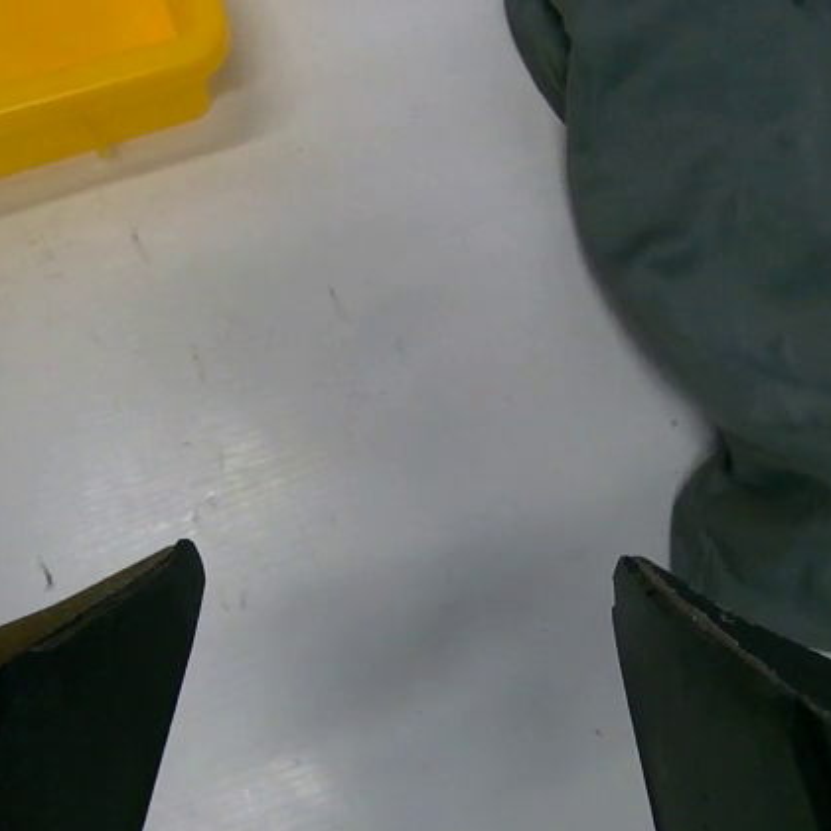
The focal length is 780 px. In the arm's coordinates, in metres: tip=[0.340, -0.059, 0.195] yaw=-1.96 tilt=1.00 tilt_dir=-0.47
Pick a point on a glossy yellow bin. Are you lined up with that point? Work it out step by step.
Glossy yellow bin: at (14, 60)
Where the gripper would land if lowered straight down: (367, 567)
Error right in the image ~ -0.156 m
Error up in the image ~ 0.211 m
Image right, in the arm's axes = (cos(yaw), sin(yaw)) = (cos(-1.96), sin(-1.96)) = (-0.379, -0.925)
Image up, in the arm's axes = (-sin(yaw), cos(yaw)) = (0.925, -0.379)
Move = error right * image right + error up * image up = -0.156 * (-0.379, -0.925) + 0.211 * (0.925, -0.379) = (0.254, 0.064) m
New position = tip + move = (0.340, -0.059) + (0.254, 0.064) = (0.594, 0.005) m
Distance to move = sqrt(0.254**2 + 0.064**2) = 0.262 m
Lined up (within 0.02 m)? 0.262 >= 0.02, so no
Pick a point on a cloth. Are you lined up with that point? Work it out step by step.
Cloth: at (822, 186)
Where the gripper would land if lowered straight down: (367, 567)
Error right in the image ~ 0.210 m
Error up in the image ~ 0.183 m
Image right, in the arm's axes = (cos(yaw), sin(yaw)) = (cos(-1.96), sin(-1.96)) = (-0.379, -0.925)
Image up, in the arm's axes = (-sin(yaw), cos(yaw)) = (0.925, -0.379)
Move = error right * image right + error up * image up = 0.210 * (-0.379, -0.925) + 0.183 * (0.925, -0.379) = (0.090, -0.264) m
New position = tip + move = (0.340, -0.059) + (0.090, -0.264) = (0.430, -0.323) m
Distance to move = sqrt(0.090**2 + (-0.264)**2) = 0.279 m
Lined up (within 0.02 m)? 0.279 >= 0.02, so no
